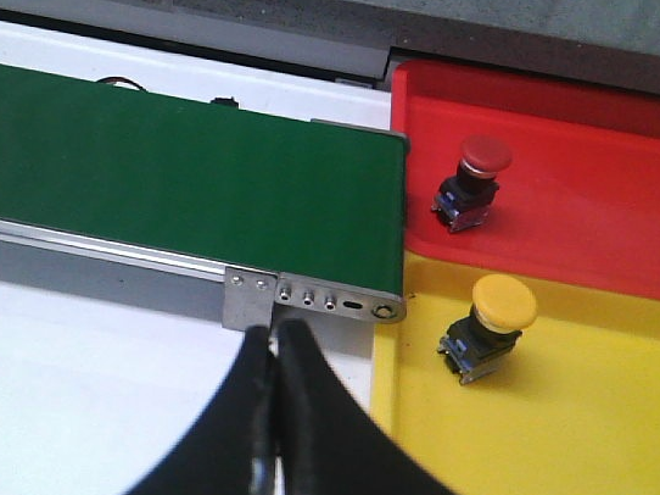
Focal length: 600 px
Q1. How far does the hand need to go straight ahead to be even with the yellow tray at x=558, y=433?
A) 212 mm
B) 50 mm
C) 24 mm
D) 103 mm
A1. A)

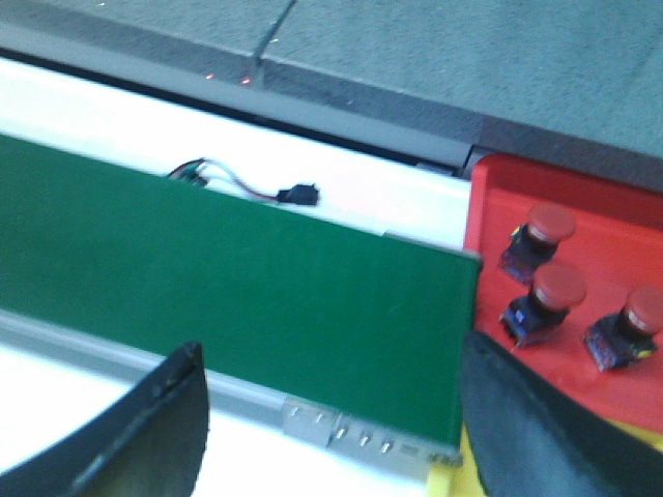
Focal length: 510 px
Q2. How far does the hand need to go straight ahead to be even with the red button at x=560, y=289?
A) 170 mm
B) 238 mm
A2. B)

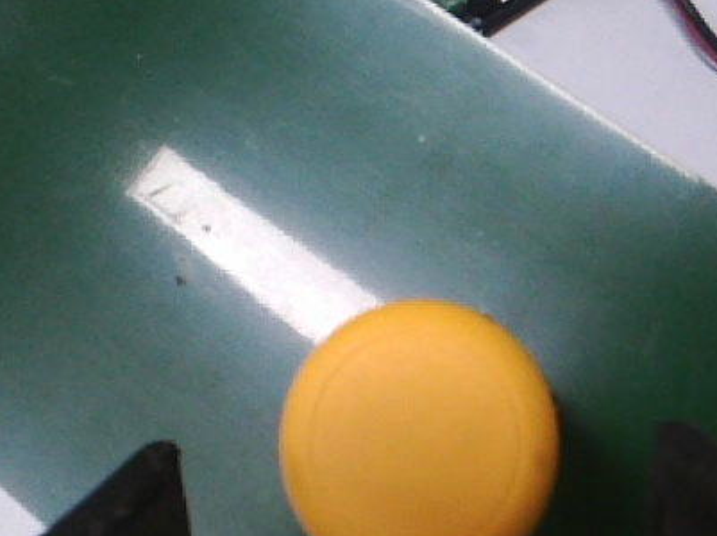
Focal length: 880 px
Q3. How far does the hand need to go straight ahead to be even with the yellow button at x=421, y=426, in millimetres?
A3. 11 mm

